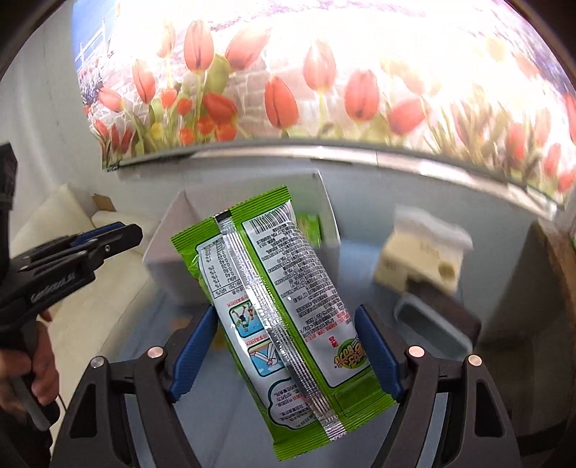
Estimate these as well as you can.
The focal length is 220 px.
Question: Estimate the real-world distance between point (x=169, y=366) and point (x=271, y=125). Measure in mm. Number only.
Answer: 410

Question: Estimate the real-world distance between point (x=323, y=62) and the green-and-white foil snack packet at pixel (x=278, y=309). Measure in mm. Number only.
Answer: 372

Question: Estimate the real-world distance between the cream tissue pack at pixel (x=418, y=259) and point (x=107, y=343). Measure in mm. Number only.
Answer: 961

